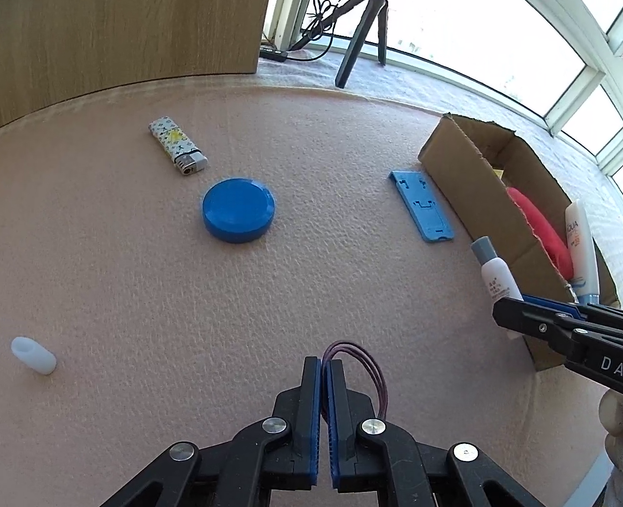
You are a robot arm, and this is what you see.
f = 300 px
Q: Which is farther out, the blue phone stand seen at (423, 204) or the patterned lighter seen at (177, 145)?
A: blue phone stand
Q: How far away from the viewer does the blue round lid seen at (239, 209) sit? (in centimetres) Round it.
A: 19
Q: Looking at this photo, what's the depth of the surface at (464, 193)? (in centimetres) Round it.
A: 25
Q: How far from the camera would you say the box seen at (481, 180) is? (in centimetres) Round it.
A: 23
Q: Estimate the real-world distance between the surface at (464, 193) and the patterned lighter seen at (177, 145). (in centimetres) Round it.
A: 26
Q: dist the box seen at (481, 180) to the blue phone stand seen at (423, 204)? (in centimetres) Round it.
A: 6
